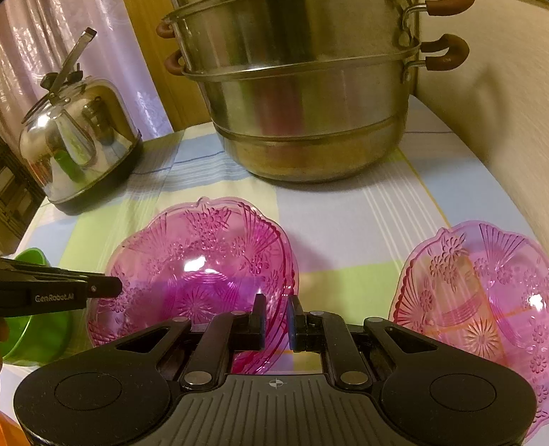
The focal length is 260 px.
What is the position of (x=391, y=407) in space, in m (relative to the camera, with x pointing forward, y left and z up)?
(0.043, -0.025, -0.039)

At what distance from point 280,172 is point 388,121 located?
0.132 metres

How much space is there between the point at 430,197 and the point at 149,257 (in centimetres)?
30.7

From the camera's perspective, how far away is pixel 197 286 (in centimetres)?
23.3

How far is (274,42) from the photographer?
0.183 meters

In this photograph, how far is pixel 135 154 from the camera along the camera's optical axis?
424 millimetres

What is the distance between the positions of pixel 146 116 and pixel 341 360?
156.8 cm

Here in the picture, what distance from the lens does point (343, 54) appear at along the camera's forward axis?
187 millimetres

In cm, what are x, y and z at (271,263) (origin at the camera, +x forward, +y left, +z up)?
(19.8, 0.2, -3.0)

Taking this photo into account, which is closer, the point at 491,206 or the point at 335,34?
the point at 335,34

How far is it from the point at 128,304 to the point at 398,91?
33.7 centimetres

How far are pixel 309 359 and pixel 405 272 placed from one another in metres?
0.096

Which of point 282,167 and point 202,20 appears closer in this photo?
point 202,20

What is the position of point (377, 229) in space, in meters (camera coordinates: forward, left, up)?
(0.251, -0.102, -0.006)

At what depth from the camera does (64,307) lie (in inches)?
5.08

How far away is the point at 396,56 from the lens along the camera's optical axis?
7.63 inches

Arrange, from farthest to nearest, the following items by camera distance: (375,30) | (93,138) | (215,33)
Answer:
(93,138) > (215,33) > (375,30)

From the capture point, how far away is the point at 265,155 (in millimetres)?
279

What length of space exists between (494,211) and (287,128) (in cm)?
25.4

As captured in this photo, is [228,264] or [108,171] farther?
[108,171]

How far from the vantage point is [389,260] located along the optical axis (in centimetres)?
22.5

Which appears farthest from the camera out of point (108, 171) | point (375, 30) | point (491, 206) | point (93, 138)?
point (108, 171)

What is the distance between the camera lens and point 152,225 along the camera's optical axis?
0.248 meters
